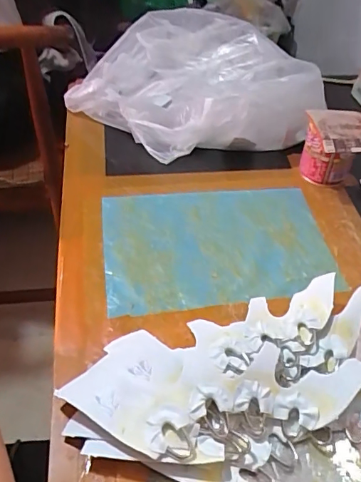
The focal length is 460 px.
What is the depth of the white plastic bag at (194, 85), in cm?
62.9
